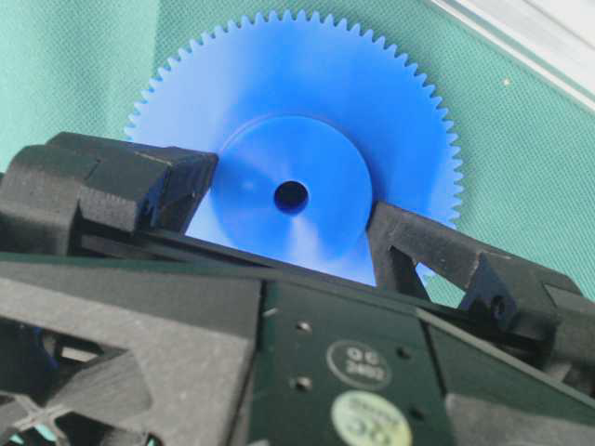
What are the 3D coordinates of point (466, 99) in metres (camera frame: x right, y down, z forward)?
(0.057, -0.043, 0.198)

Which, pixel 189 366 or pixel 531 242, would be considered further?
pixel 531 242

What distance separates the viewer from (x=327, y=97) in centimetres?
17.9

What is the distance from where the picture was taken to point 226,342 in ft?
0.29

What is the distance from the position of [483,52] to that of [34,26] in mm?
143

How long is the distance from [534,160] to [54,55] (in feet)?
0.53

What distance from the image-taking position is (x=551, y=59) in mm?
192

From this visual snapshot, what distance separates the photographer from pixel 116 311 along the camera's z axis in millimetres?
89

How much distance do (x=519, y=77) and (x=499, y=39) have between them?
0.047 ft

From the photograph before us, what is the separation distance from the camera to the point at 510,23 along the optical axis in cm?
18.8

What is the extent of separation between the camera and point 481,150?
204 millimetres

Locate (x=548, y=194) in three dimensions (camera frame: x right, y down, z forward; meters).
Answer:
(0.089, -0.013, 0.210)

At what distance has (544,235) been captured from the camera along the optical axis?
216 millimetres

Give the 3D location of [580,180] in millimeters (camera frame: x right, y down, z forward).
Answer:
(99, -17, 208)

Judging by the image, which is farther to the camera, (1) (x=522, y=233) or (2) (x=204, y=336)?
(1) (x=522, y=233)

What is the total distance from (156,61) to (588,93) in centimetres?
14.0

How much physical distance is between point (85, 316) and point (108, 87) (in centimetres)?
12.6

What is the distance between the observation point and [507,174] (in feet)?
0.68

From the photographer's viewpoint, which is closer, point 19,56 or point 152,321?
point 152,321

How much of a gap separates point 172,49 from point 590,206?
0.499 ft

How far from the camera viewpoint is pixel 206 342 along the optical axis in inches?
3.47
